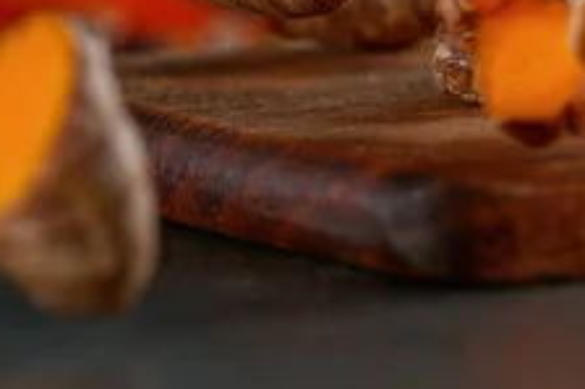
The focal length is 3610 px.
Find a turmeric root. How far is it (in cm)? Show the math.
Location: (56, 171)
Opposite edges: (19, 22), (90, 311)
Size in pixels = √((90 − 19)² + (311 − 22)²) = 298 px
Real size ≈ 3.0 cm
Depth = focal length × real size ÷ size in pixels = 3610 × 3.0 ÷ 298 = 36.3 cm
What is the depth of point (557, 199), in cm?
39.7
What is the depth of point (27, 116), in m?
0.36
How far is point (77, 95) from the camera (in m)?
0.36
